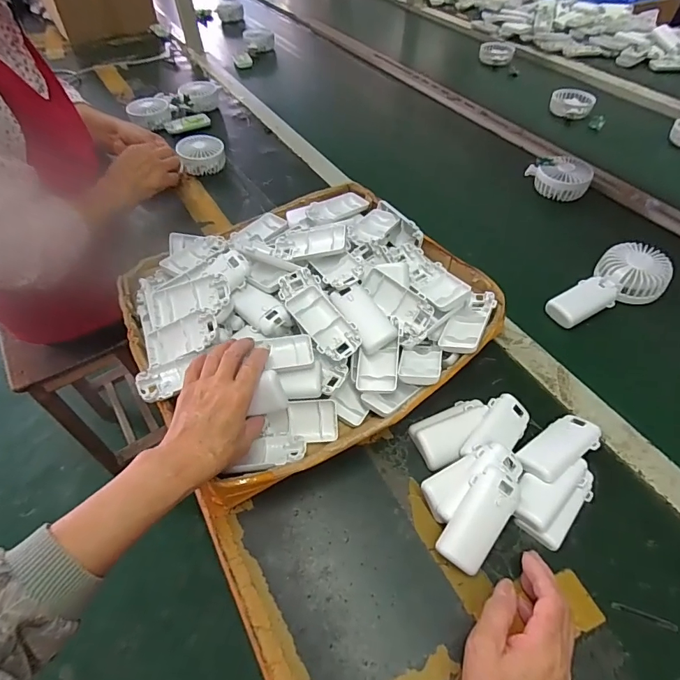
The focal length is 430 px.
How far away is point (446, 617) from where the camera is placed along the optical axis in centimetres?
37.4

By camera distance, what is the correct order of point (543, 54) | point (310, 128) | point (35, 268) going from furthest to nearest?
point (310, 128), point (543, 54), point (35, 268)

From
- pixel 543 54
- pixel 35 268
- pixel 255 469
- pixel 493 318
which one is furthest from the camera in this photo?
pixel 543 54

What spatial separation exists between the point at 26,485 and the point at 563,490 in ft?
4.266

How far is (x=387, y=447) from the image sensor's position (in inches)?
18.62

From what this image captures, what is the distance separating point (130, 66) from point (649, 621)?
1522 mm

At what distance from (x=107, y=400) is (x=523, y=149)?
122.5cm

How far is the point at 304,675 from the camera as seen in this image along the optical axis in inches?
13.77

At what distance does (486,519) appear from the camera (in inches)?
15.35

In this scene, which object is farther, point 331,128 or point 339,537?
point 331,128

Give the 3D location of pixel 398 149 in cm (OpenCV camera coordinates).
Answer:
(22.2, -72.6, 164.8)

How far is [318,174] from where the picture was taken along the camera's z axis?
0.817 m

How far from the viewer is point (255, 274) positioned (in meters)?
0.549

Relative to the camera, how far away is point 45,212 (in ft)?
1.900

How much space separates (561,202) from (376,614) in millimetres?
719

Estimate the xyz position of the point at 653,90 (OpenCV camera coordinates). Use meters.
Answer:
(0.722, -0.574, 0.994)

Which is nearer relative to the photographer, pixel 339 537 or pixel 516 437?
pixel 339 537

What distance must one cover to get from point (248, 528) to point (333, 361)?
0.190 m

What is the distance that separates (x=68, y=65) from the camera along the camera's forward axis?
127.0cm

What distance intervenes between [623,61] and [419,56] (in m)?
0.670

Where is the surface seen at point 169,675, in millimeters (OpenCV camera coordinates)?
(-357, 702, 904)

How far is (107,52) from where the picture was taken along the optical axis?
52.48 inches

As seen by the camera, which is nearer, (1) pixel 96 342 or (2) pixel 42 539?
(2) pixel 42 539
